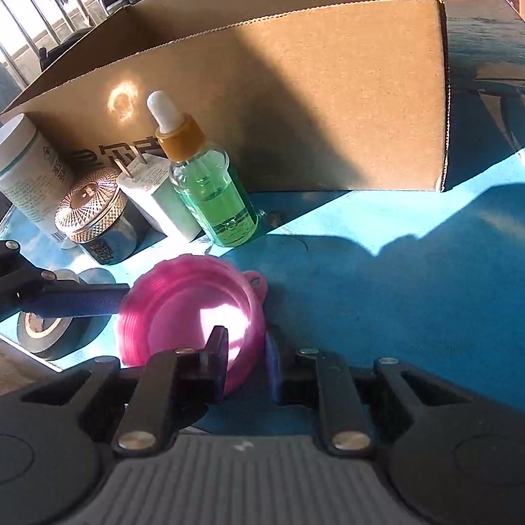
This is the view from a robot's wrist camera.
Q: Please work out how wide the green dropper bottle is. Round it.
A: 3 cm
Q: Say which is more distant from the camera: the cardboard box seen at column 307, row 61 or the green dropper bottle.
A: the green dropper bottle
